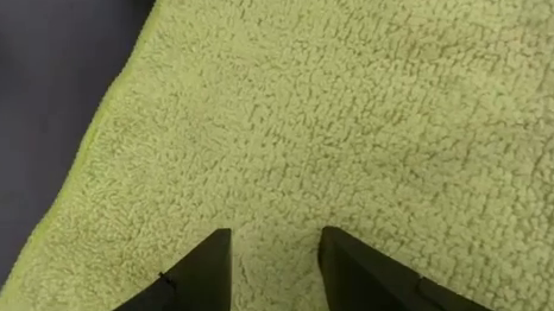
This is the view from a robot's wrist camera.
Tell me the distance from the viewpoint to point (269, 294). Use cm. -> 10.9 centimeters
Point (189, 56) — depth, in cm? -> 13.7 centimeters
is point (451, 228) behind point (182, 76) depth-wise
(Y/N) -> N
